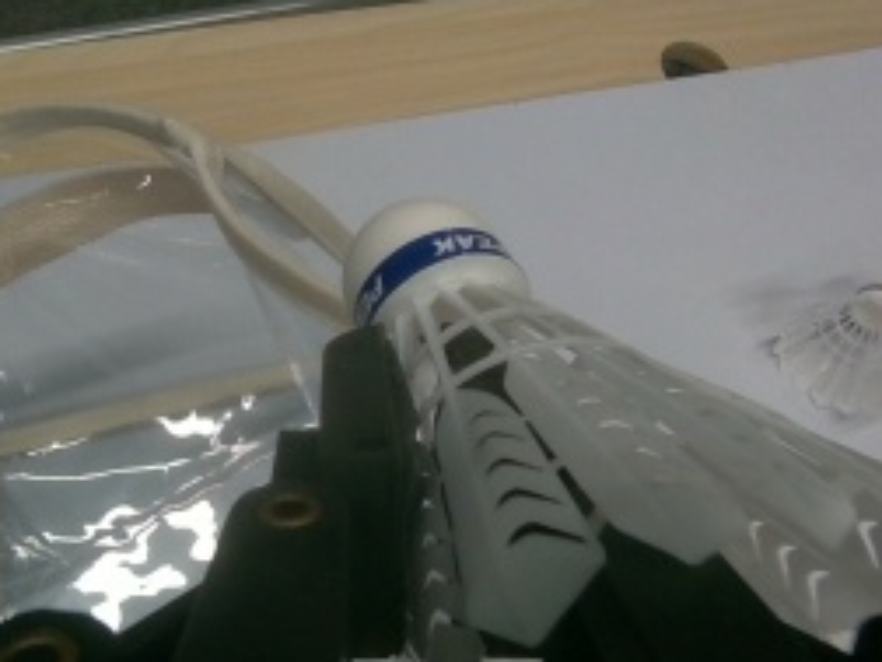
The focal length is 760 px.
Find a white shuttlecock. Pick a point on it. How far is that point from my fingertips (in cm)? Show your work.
Where the fingertips would meet: pixel (405, 393), depth ~ 11.4 cm
White shuttlecock: pixel (848, 352), depth ~ 40.7 cm
Forward = object depth - fingertip depth = 40.7 - 11.4 = 29.3 cm
Right of the fingertips ~ 26.5 cm
Down from the fingertips ~ -0.3 cm
Distance = sqrt(forward**2 + right**2 + down**2) = sqrt(29.3**2 + 26.5**2 + (-0.3)**2) = 39.5 cm
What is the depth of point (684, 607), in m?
0.060
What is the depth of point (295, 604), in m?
0.060
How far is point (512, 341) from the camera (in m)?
0.099
